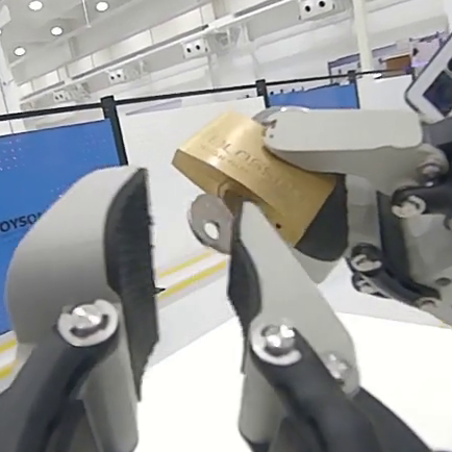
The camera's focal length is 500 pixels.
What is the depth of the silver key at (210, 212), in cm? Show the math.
Physical size ≈ 1.7 cm
Edges: (207, 246), (212, 195)
Size in the image = √((212 - 207)² + (246 - 195)²) = 51 px
Depth = focal length · physical size / size in the image = 500 · 1.7 / 51 = 16.7 cm
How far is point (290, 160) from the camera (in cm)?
15.7
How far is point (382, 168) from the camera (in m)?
0.152
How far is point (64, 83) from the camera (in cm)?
700.8
